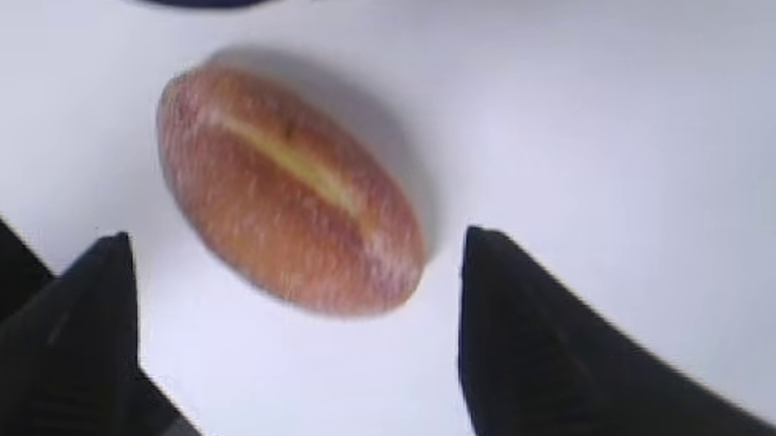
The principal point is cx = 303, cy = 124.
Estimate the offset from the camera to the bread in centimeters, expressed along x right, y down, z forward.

(-0.9, 2.2, 25.9)

